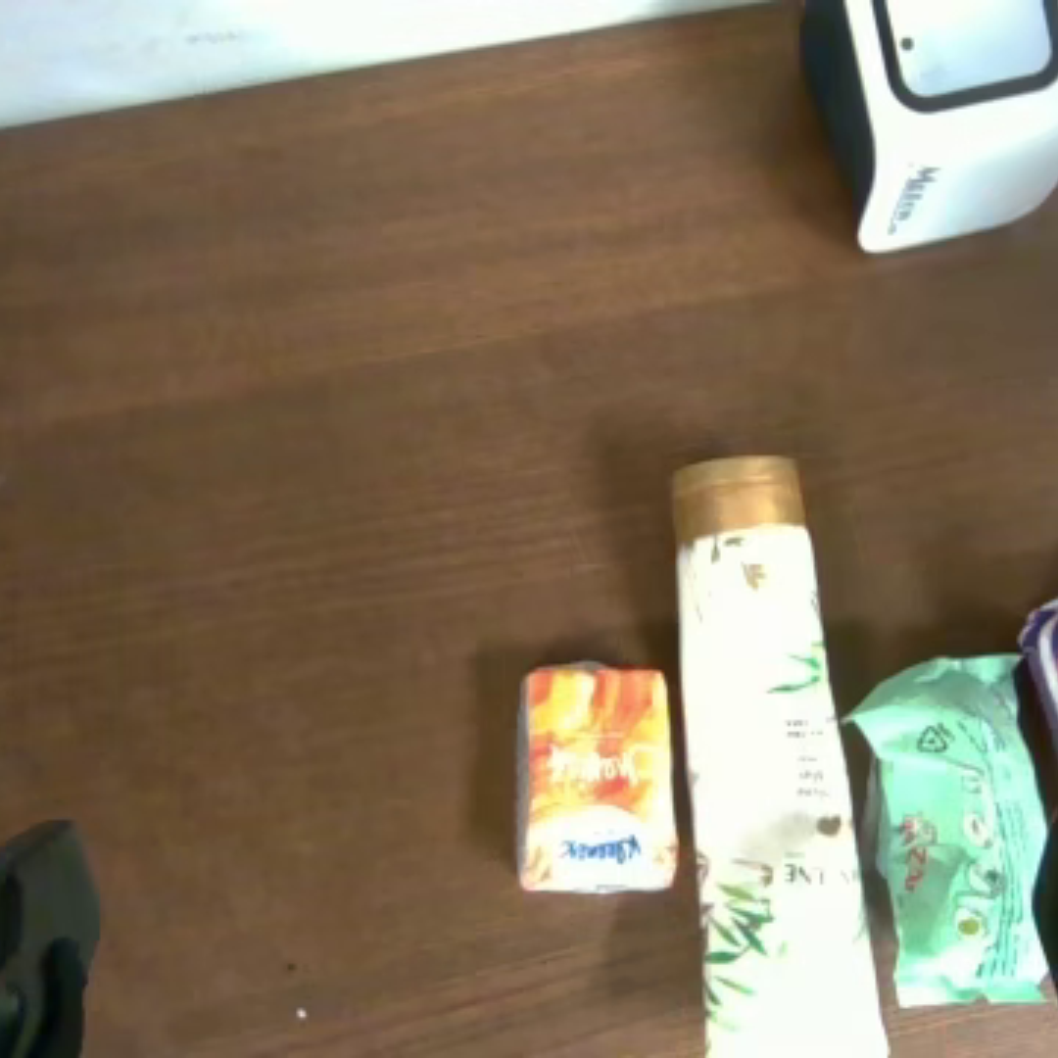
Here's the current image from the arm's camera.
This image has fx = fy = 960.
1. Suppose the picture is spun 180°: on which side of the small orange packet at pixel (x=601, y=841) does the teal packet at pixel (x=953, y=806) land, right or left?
Left
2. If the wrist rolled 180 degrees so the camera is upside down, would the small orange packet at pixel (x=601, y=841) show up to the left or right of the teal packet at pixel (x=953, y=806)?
Right
